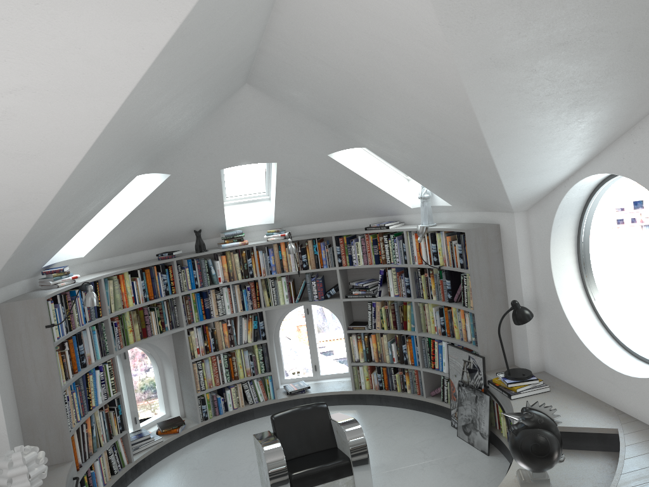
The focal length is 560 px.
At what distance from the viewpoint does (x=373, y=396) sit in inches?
258

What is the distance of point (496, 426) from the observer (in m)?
5.23

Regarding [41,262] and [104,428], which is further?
[104,428]

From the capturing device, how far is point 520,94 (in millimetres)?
2905

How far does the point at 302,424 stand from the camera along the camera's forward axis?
4.89 meters

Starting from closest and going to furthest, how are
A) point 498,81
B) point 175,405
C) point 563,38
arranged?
point 563,38, point 498,81, point 175,405

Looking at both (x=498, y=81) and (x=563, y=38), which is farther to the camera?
(x=498, y=81)

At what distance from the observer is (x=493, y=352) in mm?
5308

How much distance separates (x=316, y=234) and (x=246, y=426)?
7.71ft

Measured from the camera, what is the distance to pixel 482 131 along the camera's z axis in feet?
10.6

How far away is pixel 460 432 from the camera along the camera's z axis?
217 inches

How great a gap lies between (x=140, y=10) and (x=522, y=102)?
2029 millimetres

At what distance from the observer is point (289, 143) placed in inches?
213

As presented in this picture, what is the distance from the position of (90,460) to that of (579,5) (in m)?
5.06

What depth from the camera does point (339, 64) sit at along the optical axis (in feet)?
10.5

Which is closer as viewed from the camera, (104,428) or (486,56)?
(486,56)

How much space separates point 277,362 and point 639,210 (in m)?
27.7

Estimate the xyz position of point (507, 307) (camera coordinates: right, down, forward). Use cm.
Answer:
(174, 77, 532)

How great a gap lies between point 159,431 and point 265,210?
8.94 feet

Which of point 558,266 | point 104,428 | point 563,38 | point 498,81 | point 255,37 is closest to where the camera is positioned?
point 563,38

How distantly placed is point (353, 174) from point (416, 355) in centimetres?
214

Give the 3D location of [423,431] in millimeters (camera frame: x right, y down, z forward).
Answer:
(1017, 2100, 5760)

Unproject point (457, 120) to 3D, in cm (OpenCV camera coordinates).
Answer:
(77, -61, 323)
